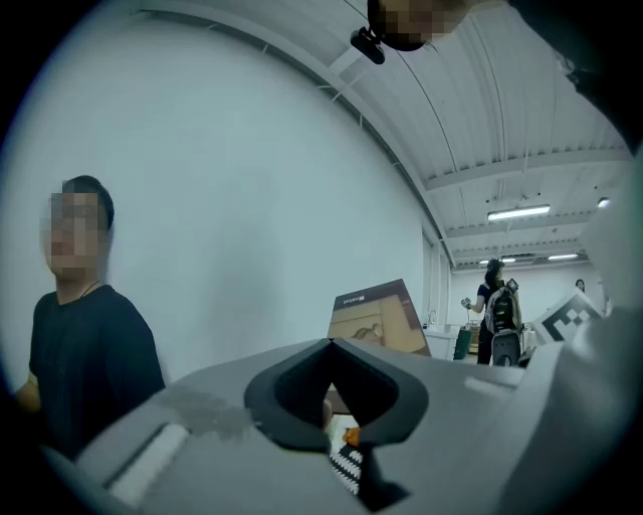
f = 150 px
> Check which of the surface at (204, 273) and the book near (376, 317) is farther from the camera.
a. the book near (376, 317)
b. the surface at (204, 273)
b
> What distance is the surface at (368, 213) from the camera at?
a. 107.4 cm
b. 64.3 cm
a
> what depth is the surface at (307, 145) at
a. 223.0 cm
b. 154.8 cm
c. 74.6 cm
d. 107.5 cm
c
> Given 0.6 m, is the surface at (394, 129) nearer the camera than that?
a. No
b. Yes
a
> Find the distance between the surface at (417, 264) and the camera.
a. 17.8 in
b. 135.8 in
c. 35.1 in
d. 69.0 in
d
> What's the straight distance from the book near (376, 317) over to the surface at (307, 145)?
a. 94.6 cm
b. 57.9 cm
a
